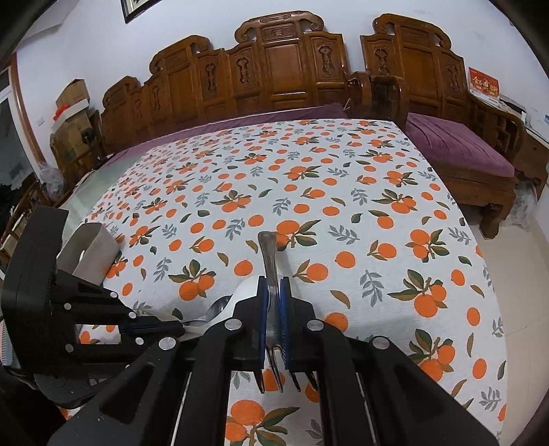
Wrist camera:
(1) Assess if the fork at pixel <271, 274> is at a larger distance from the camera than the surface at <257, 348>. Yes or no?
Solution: Yes
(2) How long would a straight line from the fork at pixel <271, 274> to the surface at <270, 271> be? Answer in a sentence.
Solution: The 3D distance between the fork at pixel <271, 274> and the surface at <270, 271> comes to 0.003 m.
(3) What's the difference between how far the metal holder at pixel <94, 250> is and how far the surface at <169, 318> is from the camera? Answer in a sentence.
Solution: In this image, the metal holder at pixel <94, 250> is behind the surface at <169, 318> by roughly 0.045 m.
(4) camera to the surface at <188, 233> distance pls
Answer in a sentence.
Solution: From where the picture was taken, the surface at <188, 233> is about 0.285 m away.
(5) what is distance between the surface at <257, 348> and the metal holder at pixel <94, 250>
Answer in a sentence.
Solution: As the crow flies, the surface at <257, 348> to the metal holder at pixel <94, 250> is 0.313 m.
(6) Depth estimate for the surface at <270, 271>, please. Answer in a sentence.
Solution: Seen from the camera, the surface at <270, 271> lies at a depth of 0.132 m.
